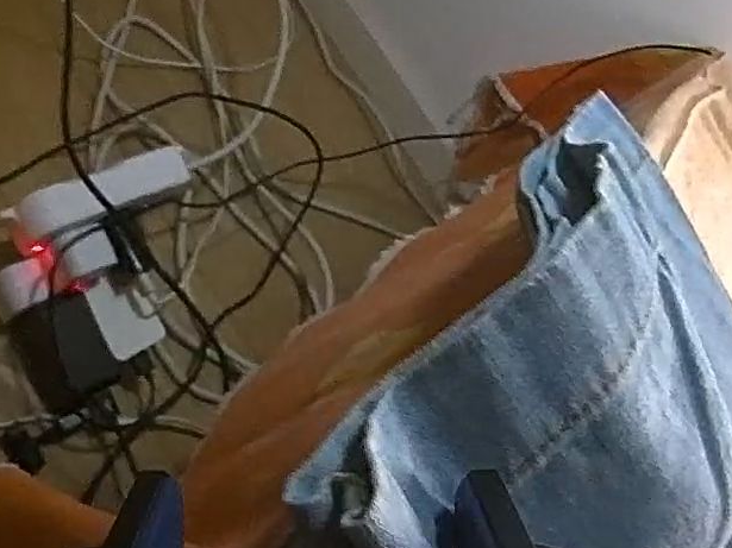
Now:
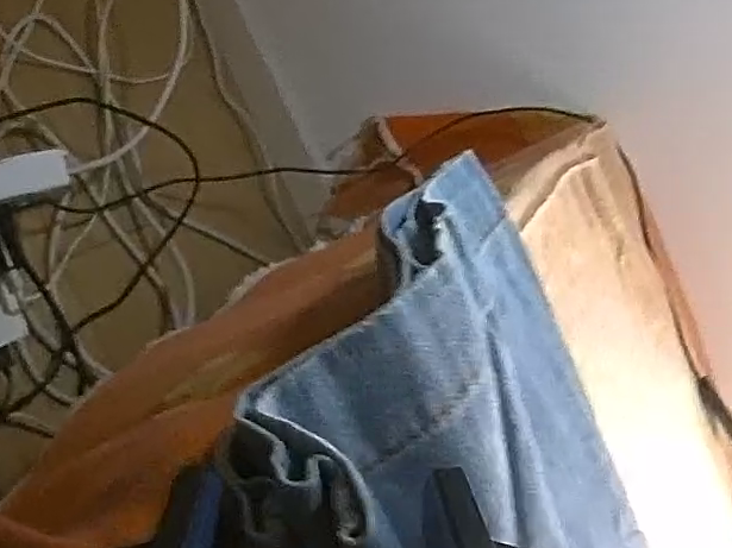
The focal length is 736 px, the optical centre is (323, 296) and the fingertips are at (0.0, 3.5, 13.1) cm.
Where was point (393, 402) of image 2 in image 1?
[572, 361]
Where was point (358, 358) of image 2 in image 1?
[532, 315]
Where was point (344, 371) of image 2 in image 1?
[518, 330]
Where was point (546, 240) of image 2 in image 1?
[688, 178]
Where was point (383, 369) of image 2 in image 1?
[559, 325]
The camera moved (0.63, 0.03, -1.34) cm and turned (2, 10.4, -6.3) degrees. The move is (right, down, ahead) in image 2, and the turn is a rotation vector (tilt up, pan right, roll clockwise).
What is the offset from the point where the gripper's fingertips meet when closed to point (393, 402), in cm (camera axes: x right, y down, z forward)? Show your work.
In image 1: (572, 361)
Lens distortion: too large to triangulate
Depth ≈ 14.8 cm
Right of the camera = (x − centre x) × depth ÷ focal length = (393 − 323) × 14.8 ÷ 736 = 1.4 cm
Down from the camera = (y − centre y) × depth ÷ focal length = (402 − 296) × 14.8 ÷ 736 = 2.1 cm
From the fingertips = (right, down, depth) − fingertips = (1.4, 2.1, 14.8) − (0.0, 3.5, 13.1) = (1.4, -1.4, 1.7) cm
Between the fingers? no
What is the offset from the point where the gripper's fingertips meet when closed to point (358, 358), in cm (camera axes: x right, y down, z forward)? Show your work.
In image 1: (532, 315)
Lens distortion: too large to triangulate
Depth ≈ 14.6 cm
Right of the camera = (x − centre x) × depth ÷ focal length = (358 − 323) × 14.6 ÷ 736 = 0.7 cm
Down from the camera = (y − centre y) × depth ÷ focal length = (358 − 296) × 14.6 ÷ 736 = 1.2 cm
From the fingertips = (right, down, depth) − fingertips = (0.7, 1.2, 14.6) − (0.0, 3.5, 13.1) = (0.7, -2.3, 1.5) cm
Between the fingers? no
